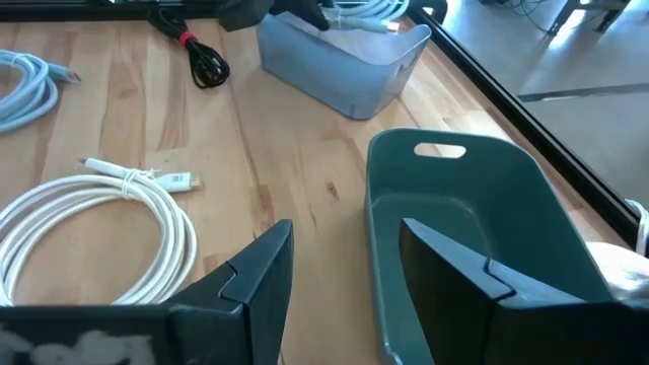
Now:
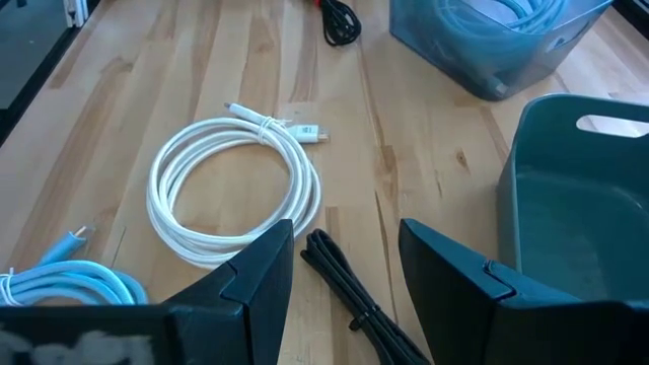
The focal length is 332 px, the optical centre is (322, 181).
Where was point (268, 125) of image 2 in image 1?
[132, 178]
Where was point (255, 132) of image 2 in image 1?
[117, 187]
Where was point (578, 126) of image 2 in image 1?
[415, 151]
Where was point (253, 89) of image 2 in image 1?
[114, 140]
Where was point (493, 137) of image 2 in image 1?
[357, 165]
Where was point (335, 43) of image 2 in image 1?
[204, 85]
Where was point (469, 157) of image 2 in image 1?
[338, 187]
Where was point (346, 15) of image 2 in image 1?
[213, 59]
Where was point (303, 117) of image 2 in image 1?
[173, 165]
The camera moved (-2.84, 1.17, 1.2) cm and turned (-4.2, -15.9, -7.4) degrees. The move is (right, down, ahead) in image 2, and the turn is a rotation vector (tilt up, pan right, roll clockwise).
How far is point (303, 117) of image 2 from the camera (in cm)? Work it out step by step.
Same point in image 1: (173, 165)
Lens distortion: small
With the camera's turn undone = (173, 165) rotated by (4.2, 15.9, 7.4) degrees = (277, 131)
Disparity in x = 277 − 303 = -26 px
Pixels from centre = 277 − 322 = -45 px
Depth = (focal length × move right − pixels from centre × move ahead) / disparity = (332 × (-2.84) − (-45) × 1.2) / (-26) = (-942.88 − (-54)) / (-26) = -888.88 / (-26) = 34.2 cm
